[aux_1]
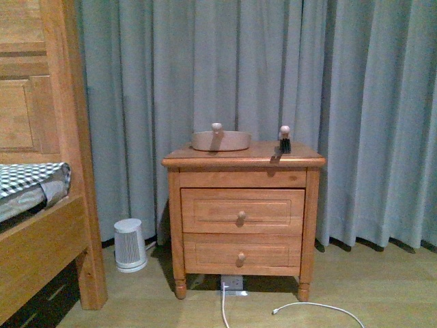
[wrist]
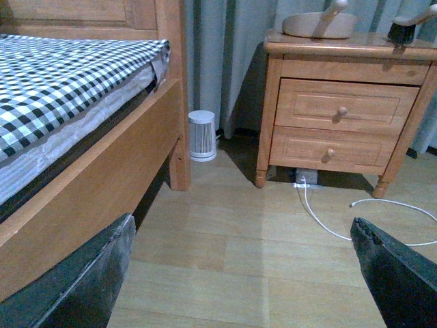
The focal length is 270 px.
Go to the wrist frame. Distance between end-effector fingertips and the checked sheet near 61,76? 0.376 metres
